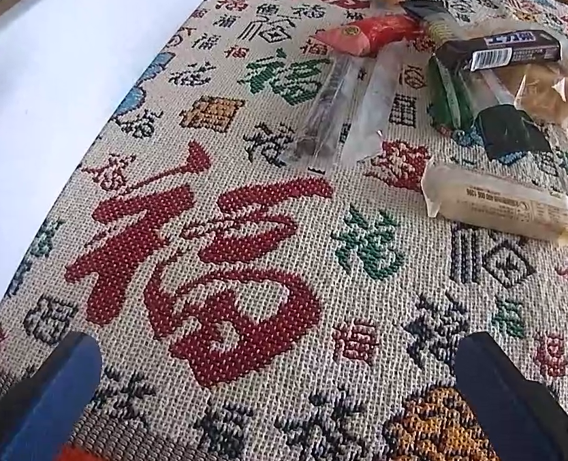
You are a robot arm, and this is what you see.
Work out how far the white box seen at (11, 100) is from the camera's viewpoint.

Roughly 14.9 centimetres

Pixel (403, 139) further away than pixel (464, 415)? (yes/no)

Yes

depth from camera for pixel (36, 101)

Roughly 16.7 centimetres

Kindly provide the distance between the white box seen at (11, 100) and pixel (217, 0).

Roughly 28.3 centimetres

Which is farther from the spot the photo was taken from, pixel (528, 80) or pixel (422, 395)?

Pixel (528, 80)

For this image, determine the depth of pixel (332, 287).

Roughly 18.4 centimetres

